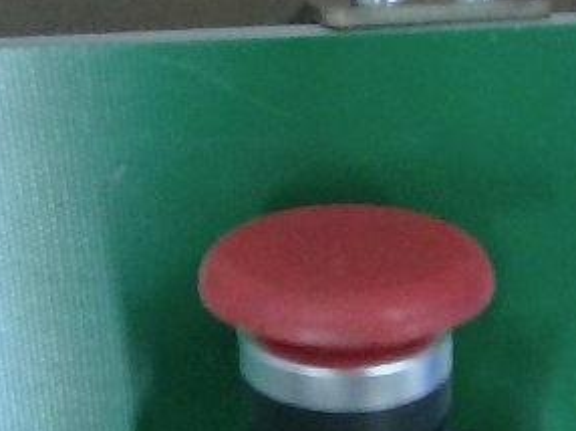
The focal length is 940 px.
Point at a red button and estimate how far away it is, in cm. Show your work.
Location: (335, 284)
Endpoints: (200, 285), (494, 285)
Apparent size = 494 − 200 = 294 px
Actual size ≈ 4.0 cm
Distance = focal length × actual size / apparent size = 940 × 4.0 / 294 = 12.8 cm
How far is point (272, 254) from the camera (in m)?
0.13
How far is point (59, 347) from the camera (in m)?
0.15
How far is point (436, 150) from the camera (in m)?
0.14
